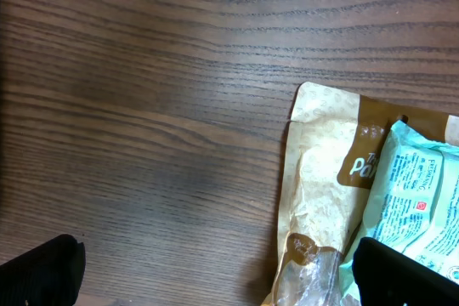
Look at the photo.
Input: Quick one: gripper-relative move to the tan snack bag near (342, 122), all three components (cm)?
Output: Right 9.0 centimeters / up 0.8 centimeters / forward 10.7 centimeters
Input: How far is the pale green packet near (423, 212) from the end effector fingertips (cm)?
Output: Approx. 15.8 centimeters
